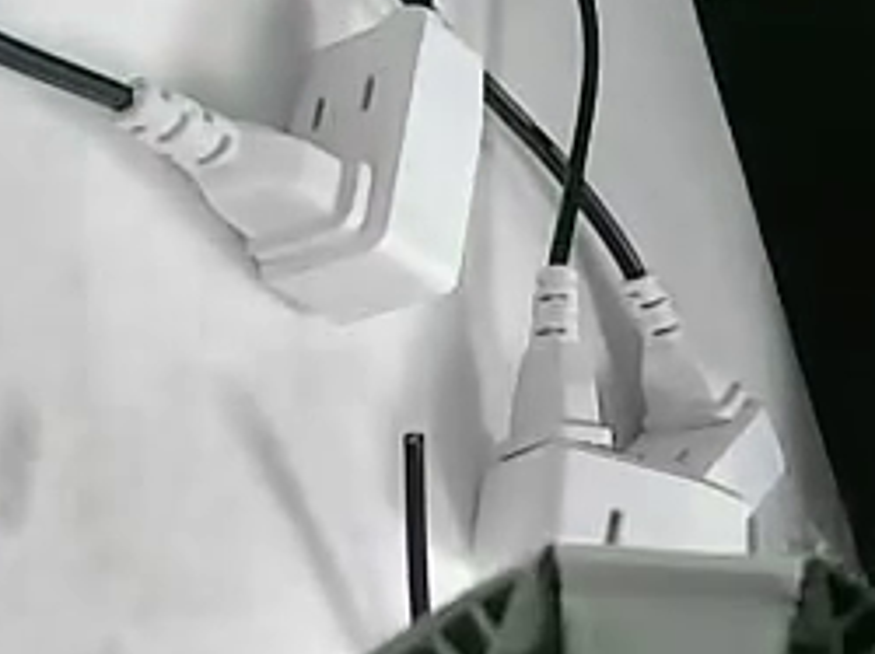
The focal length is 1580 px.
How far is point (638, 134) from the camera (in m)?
0.364
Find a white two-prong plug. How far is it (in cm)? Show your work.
Pixel: (348, 204)
Edge pixels: (301, 95), (363, 317)
Size in the image = sqrt((363 - 301)^2 + (317 - 95)^2) = 230 px
Real size ≈ 3.7 cm
Distance from the camera = focal length * real size / size in the image = 1580 * 3.7 / 230 = 25.4 cm
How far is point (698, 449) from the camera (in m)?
0.320
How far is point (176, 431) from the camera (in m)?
0.219
